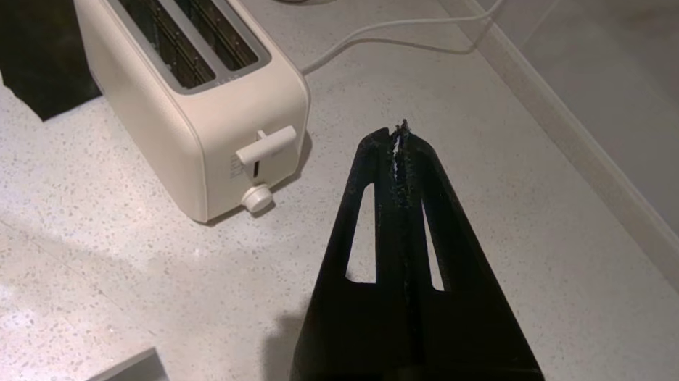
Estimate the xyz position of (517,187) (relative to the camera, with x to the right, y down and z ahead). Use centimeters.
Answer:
(23.9, -0.3, 62.1)

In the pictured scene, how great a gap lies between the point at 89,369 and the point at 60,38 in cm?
38.0

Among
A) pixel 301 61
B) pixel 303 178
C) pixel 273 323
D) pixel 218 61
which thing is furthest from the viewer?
pixel 301 61

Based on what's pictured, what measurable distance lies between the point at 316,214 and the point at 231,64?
190 millimetres

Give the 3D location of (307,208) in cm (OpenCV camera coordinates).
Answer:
(-3.6, 2.1, 53.0)

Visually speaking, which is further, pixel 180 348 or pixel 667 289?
pixel 667 289

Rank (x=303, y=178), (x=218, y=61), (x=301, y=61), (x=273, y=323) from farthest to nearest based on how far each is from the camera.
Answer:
(x=301, y=61) → (x=303, y=178) → (x=273, y=323) → (x=218, y=61)

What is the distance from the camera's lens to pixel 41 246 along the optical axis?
442 mm

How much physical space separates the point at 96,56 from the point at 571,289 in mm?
586

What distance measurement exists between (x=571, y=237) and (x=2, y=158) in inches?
26.00

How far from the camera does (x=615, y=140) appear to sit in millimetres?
612

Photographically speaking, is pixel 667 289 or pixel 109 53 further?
pixel 667 289

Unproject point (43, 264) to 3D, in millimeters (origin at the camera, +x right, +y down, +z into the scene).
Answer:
(-272, 67, 436)

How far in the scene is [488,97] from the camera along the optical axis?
68.8 centimetres

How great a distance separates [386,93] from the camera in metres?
0.640

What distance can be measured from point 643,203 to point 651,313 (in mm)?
142

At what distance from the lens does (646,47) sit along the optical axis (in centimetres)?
53.7

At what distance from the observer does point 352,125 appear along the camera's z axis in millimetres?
600

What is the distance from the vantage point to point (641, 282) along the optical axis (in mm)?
602

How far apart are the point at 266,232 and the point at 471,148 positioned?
0.307 metres

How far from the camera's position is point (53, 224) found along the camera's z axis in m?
0.453

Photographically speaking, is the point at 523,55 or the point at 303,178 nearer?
the point at 303,178

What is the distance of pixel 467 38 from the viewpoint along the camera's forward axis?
0.739 m
